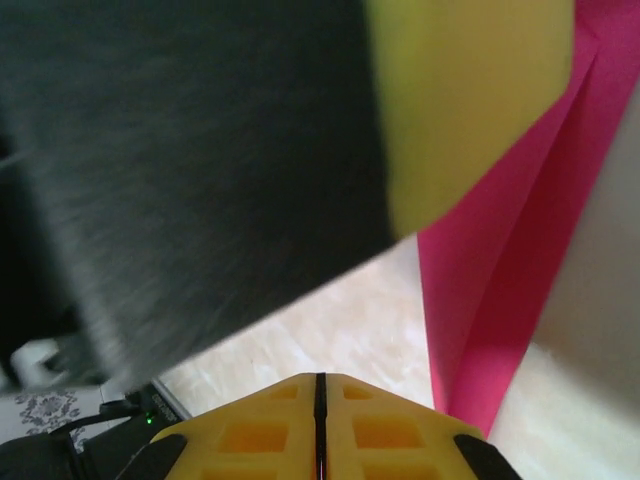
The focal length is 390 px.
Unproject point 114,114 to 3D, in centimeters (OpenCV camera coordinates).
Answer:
(-1.7, -1.1, 3.3)

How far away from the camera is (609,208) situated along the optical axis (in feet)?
0.26

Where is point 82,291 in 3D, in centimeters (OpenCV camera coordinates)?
(-2.3, 0.5, 3.7)

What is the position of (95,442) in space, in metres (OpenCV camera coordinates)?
(-0.187, 0.165, 0.324)

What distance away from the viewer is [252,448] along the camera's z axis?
7.1 cm

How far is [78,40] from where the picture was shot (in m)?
0.03

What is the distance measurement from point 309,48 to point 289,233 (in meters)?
0.01

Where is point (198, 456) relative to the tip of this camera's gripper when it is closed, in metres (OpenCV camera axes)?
(-0.019, -0.004, -0.035)

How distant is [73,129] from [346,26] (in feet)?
0.08

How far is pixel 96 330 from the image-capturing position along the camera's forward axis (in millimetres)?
39

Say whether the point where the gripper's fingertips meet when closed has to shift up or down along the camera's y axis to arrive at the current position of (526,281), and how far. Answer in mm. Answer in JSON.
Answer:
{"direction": "up", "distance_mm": 26}

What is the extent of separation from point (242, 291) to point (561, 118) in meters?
0.08

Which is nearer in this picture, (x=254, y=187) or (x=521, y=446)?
(x=254, y=187)

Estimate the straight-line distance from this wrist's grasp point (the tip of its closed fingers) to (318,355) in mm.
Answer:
73

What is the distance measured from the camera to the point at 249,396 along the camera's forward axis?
0.255ft

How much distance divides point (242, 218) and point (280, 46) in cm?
1.4

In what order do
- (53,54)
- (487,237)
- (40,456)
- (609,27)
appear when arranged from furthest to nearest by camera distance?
(40,456)
(487,237)
(609,27)
(53,54)

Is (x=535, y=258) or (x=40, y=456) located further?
(x=40, y=456)

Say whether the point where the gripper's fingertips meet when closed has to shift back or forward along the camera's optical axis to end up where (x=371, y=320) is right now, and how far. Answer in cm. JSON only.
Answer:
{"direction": "forward", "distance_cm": 4.4}

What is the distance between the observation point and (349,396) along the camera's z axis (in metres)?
0.08

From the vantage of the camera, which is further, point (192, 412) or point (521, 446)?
point (192, 412)

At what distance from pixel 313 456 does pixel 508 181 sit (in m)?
0.07

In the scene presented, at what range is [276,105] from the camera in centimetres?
3.2

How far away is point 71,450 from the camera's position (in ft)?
1.04

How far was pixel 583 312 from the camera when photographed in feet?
0.28

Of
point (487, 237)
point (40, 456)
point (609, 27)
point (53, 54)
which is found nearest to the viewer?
point (53, 54)

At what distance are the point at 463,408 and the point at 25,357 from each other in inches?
4.23
